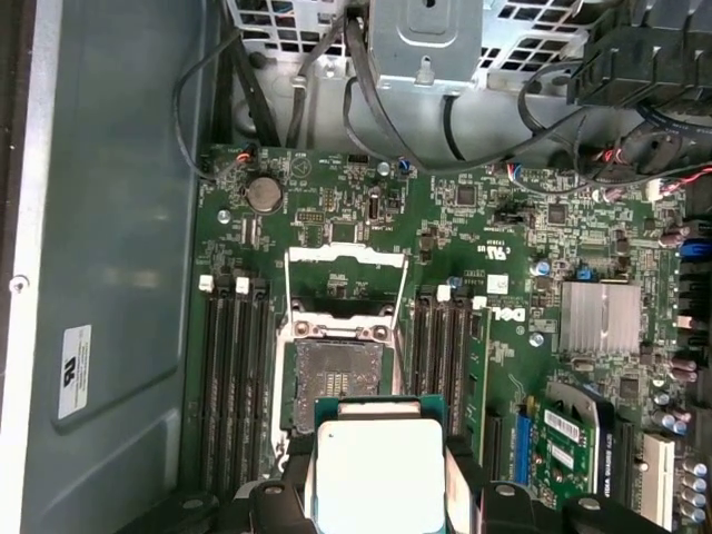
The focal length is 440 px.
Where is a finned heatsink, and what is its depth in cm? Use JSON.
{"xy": [601, 317], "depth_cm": 26.1}
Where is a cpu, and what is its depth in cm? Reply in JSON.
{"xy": [378, 473], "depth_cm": 14.4}
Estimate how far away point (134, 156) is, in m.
0.189
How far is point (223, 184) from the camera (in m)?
0.265
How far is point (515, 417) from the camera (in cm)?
27.0
